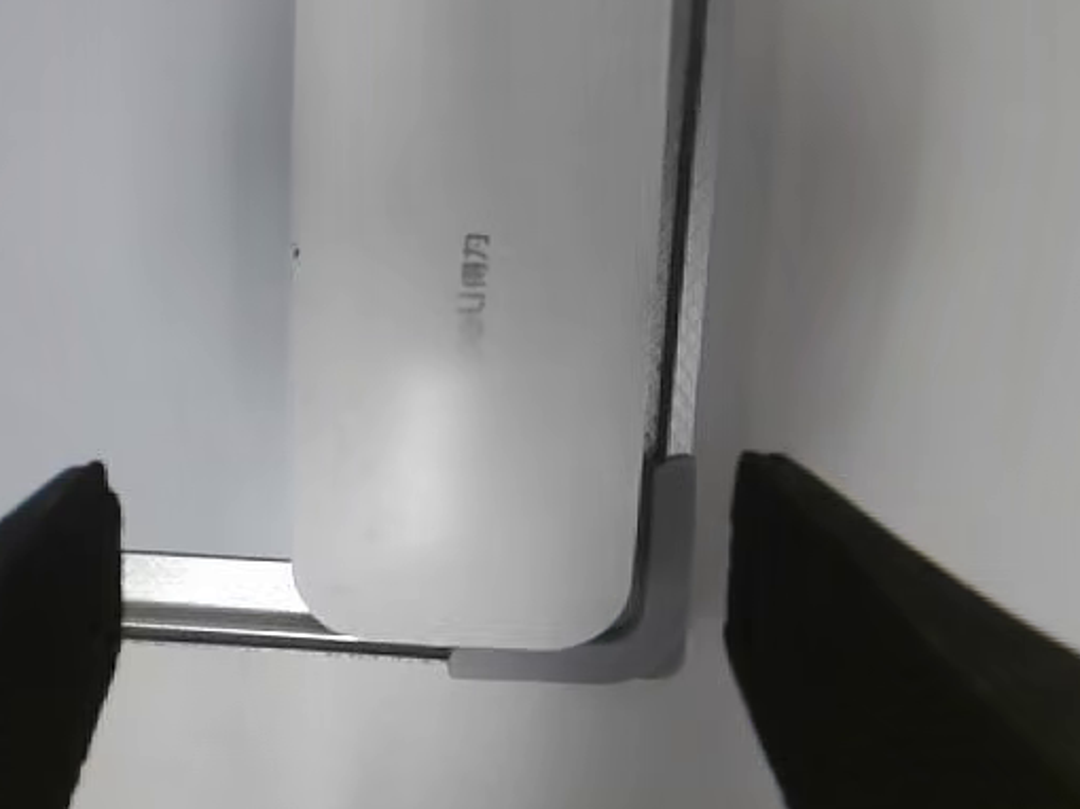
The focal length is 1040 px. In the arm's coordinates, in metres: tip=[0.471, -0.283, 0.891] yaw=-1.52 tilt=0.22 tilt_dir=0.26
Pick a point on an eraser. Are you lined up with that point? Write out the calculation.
Eraser: pixel (477, 265)
Where the gripper would land: (429, 379)
Gap right in the picture ≈ 0.008 m
Gap up in the picture ≈ 0.021 m
Picture right, in the arm's axes = (cos(yaw), sin(yaw)) = (cos(-1.52), sin(-1.52)) = (0.051, -0.999)
Picture up, in the arm's axes = (-sin(yaw), cos(yaw)) = (0.999, 0.051)
Move = gap right · picture right + gap up · picture up = 0.008 · (0.051, -0.999) + 0.021 · (0.999, 0.051) = (0.021, -0.007) m
Goal = tip + move = (0.471, -0.283) + (0.021, -0.007) = (0.492, -0.290) m
Length of the move = √(0.021² + (-0.007)²) = 0.022 m
Lined up (within 0.02 m)? 0.022 ≥ 0.02, so no
